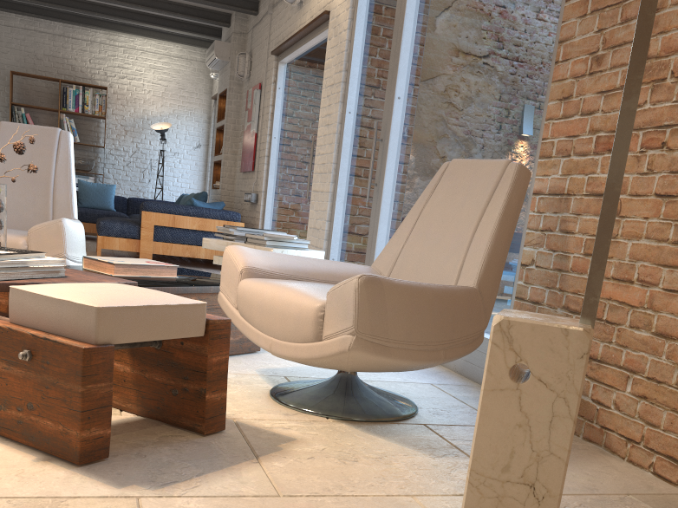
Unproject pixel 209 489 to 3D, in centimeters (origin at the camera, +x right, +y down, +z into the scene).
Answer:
(-32, 58, 180)

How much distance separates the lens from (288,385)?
293 cm

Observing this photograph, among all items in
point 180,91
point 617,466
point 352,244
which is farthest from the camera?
point 180,91

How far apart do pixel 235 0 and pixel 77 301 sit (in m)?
8.16

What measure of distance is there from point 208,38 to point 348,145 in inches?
262

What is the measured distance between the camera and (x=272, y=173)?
8.52m

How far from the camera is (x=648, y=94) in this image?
2.69 m

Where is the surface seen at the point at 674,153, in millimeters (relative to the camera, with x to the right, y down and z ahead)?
(1083, -319, 2523)

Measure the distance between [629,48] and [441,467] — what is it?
165 centimetres

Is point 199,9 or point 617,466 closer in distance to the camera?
point 617,466

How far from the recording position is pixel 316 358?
245cm

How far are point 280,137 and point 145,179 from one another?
4.88m

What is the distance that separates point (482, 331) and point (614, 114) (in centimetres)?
91

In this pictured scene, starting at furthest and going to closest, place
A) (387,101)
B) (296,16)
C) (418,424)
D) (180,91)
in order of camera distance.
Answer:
(180,91)
(296,16)
(387,101)
(418,424)

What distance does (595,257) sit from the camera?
1.76 meters

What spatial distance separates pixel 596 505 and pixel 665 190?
110cm

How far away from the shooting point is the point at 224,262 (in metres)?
3.08

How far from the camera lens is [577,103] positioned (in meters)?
3.08

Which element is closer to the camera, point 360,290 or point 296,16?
point 360,290

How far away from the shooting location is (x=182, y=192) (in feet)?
41.9

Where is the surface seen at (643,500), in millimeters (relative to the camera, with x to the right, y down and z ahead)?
(889, 707, 2093)

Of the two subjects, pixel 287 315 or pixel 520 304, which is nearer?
pixel 287 315

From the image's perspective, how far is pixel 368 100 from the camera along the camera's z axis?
579 centimetres
